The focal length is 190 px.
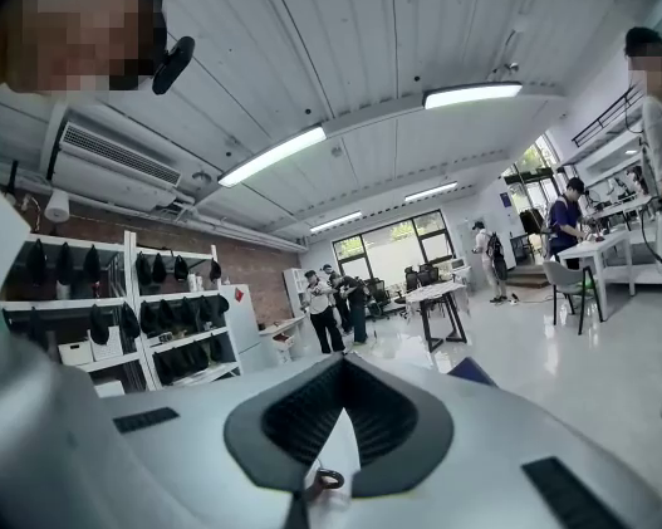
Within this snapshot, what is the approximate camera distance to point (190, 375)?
147.7 centimetres

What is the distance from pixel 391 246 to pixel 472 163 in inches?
107.58

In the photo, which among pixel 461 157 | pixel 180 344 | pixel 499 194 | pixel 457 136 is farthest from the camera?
pixel 499 194

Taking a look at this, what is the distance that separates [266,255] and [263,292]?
104.7 centimetres

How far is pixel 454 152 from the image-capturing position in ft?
9.434

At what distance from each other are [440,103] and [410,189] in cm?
275.3

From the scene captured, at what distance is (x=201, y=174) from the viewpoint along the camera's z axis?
1637mm

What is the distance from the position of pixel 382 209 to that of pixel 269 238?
289.7 cm

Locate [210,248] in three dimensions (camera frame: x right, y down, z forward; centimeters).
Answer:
(-207.0, -27.9, 299.2)

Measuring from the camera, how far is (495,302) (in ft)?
9.751

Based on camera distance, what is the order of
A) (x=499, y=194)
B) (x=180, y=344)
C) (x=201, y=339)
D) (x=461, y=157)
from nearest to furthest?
(x=180, y=344), (x=201, y=339), (x=461, y=157), (x=499, y=194)

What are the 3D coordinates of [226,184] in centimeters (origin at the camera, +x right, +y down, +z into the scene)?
(-117.7, -89.7, 191.8)

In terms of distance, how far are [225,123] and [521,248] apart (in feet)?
20.539

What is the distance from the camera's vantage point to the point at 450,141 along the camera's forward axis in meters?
2.526

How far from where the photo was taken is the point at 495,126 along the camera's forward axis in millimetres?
2068

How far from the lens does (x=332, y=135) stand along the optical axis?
1.847 m

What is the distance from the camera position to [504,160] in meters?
2.854

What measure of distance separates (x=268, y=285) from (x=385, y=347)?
9.372ft

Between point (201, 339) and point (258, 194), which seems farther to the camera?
point (258, 194)

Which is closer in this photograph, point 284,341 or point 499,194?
point 284,341

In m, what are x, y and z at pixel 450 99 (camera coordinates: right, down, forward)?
(1.144, -1.635, 1.311)

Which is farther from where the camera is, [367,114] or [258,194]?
[258,194]

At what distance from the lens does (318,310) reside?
130.42 inches
